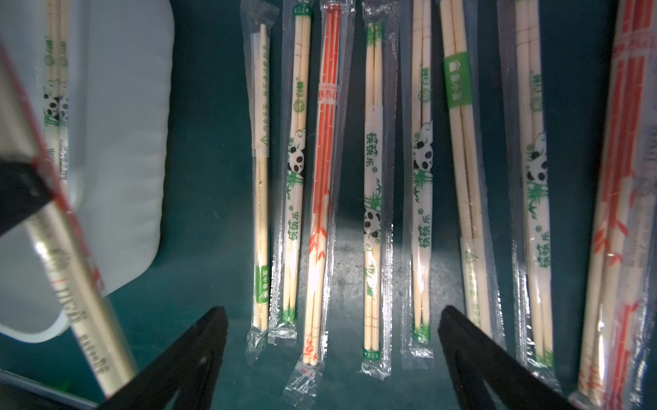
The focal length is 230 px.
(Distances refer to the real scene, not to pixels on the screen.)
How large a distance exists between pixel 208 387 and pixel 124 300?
0.183m

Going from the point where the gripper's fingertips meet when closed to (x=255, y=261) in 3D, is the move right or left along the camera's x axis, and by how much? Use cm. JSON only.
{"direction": "left", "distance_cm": 5.4}

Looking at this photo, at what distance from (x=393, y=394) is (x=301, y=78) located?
21.3 centimetres

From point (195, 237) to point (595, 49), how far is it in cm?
27.4

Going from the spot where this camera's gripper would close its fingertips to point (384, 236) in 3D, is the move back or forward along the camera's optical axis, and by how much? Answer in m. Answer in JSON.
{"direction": "forward", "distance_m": 0.057}

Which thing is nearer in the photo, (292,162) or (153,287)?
(292,162)

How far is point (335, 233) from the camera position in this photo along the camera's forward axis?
0.159 m

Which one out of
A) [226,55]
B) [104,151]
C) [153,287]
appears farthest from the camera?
[153,287]

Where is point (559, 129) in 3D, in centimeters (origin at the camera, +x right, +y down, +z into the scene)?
(12.9, -3.4, 12.8)

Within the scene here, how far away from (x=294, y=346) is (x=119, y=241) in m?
0.139

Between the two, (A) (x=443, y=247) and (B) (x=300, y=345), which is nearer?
(A) (x=443, y=247)

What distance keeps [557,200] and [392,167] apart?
93 mm

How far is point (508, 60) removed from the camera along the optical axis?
129 mm

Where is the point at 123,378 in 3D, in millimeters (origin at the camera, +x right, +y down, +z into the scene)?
(-82, 68, 92)

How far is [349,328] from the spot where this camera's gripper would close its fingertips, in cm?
8.1

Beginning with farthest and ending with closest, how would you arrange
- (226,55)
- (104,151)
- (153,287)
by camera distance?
(153,287) > (226,55) > (104,151)

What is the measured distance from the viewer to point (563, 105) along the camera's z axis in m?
0.126

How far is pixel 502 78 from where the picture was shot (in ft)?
0.428

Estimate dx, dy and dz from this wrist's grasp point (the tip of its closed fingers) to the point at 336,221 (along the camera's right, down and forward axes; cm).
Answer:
(0.6, -3.4, 6.3)

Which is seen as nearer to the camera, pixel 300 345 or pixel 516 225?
pixel 516 225

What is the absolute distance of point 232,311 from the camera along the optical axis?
0.183 m

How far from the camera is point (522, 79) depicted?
12.7 centimetres

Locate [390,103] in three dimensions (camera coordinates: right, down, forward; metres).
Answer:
(0.039, -0.053, 0.142)

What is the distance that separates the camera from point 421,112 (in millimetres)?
140

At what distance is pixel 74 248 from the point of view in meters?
0.086

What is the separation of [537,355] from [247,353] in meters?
0.198

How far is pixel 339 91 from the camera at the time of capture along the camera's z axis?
14.7 centimetres
